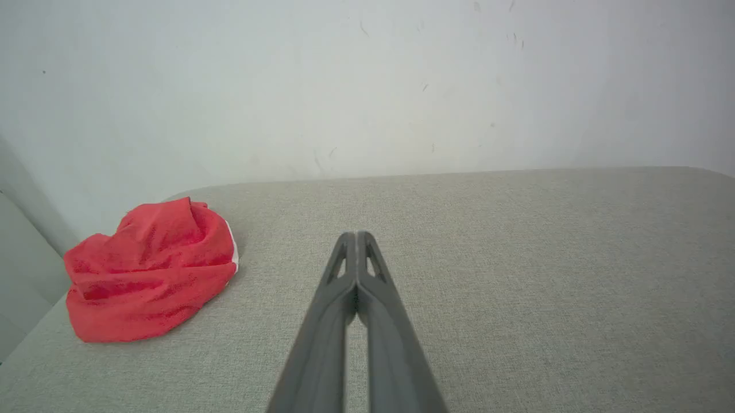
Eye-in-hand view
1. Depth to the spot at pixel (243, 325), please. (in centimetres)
around 26.0 centimetres
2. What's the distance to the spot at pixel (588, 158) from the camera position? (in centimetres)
around 65.1 centimetres
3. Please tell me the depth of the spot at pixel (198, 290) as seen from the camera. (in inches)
around 10.7 inches
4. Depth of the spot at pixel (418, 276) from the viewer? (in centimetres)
around 28.9 centimetres
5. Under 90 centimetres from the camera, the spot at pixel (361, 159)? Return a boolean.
true
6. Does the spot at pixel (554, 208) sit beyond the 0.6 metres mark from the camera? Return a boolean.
false
